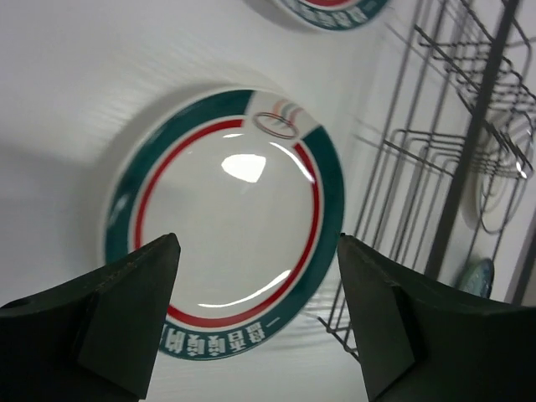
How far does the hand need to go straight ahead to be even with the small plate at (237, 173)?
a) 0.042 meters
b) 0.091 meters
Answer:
b)
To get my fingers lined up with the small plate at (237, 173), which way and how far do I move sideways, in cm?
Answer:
1.8 centimeters to the left
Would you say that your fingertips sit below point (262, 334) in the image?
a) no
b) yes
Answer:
a)
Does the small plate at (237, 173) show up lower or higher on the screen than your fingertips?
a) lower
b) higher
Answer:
b)
